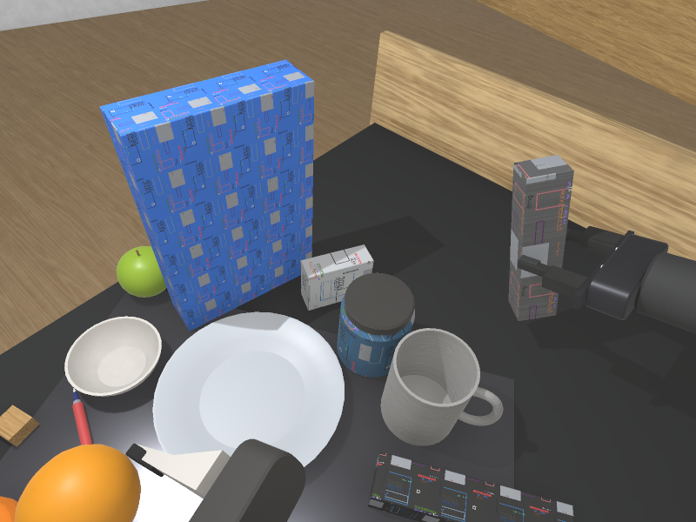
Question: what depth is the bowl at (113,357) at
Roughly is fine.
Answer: 55 cm

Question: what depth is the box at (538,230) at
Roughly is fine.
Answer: 48 cm

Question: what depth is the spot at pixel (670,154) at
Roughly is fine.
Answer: 63 cm

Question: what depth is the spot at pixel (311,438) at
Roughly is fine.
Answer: 49 cm

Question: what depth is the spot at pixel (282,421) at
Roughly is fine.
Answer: 51 cm

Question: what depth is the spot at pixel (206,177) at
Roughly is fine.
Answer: 44 cm

